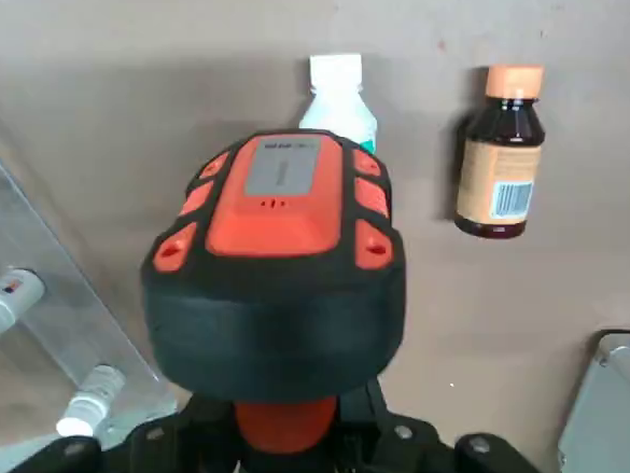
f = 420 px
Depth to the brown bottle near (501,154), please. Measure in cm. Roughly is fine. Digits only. 23
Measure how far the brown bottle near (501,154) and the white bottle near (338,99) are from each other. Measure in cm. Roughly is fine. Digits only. 10
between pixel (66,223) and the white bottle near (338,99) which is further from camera pixel (66,223)
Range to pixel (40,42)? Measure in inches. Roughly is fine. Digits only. 10
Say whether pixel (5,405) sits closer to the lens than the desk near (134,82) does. no
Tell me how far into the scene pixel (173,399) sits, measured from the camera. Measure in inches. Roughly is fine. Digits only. 15
